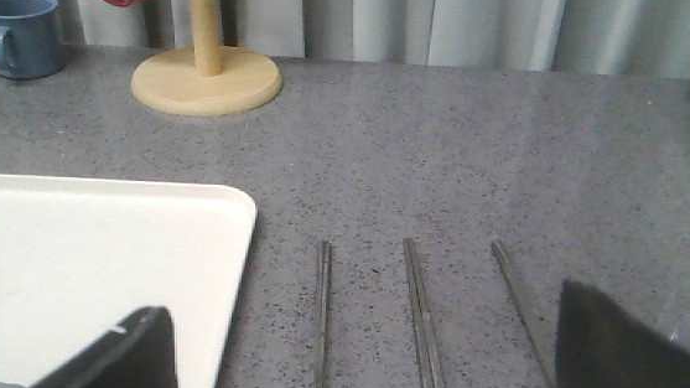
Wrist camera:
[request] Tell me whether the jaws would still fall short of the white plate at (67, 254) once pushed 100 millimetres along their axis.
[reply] yes
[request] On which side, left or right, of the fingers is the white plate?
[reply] left
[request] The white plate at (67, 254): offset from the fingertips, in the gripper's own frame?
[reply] left by 199 millimetres / down by 119 millimetres / forward by 265 millimetres
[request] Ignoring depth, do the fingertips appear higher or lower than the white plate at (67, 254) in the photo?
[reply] lower
